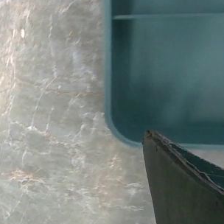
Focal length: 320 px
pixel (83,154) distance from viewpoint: 23.4 centimetres
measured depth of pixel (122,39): 20.9 centimetres
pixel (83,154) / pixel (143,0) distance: 11.4 centimetres
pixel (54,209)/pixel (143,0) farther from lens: Pixel (54,209)
